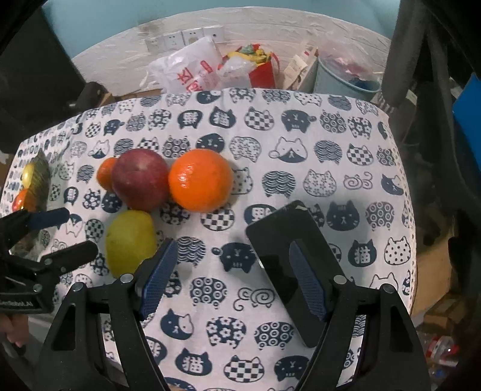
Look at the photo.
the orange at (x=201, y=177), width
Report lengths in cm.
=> Around 6.6 centimeters
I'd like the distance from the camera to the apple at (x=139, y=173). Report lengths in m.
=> Around 0.170 meters
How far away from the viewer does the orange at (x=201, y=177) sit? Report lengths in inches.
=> Around 6.8 inches
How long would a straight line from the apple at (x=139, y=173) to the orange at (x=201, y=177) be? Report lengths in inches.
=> Around 2.5 inches
